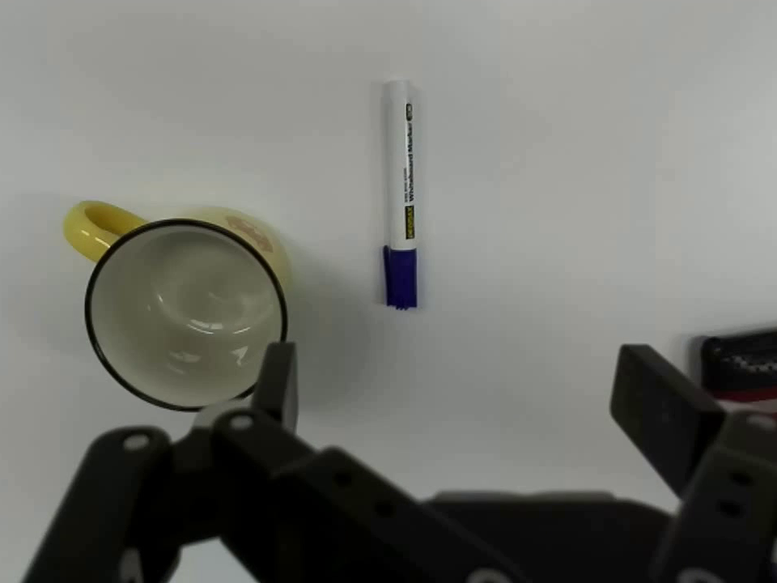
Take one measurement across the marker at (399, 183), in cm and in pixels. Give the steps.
True size ≈ 13.1 cm
Opposite edges: (399, 80), (400, 308)
Size in pixels = √((400 − 399)² + (308 − 80)²) = 228 px
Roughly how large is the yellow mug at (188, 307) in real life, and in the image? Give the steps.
True size ≈ 9.3 cm
Opposite edges: (85, 303), (286, 312)
Size in pixels = √((286 − 85)² + (312 − 303)²) = 201 px
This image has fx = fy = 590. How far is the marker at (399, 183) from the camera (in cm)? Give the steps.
Distance from the camera = focal length × true size ÷ size in pixels = 590 × 13.1 ÷ 228 = 33.9 cm
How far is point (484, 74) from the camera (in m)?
0.33
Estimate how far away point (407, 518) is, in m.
0.08
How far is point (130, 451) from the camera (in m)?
0.10
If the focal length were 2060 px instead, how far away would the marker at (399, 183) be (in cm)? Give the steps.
Distance from the camera = focal length × true size ÷ size in pixels = 2060 × 13.1 ÷ 228 = 118.4 cm
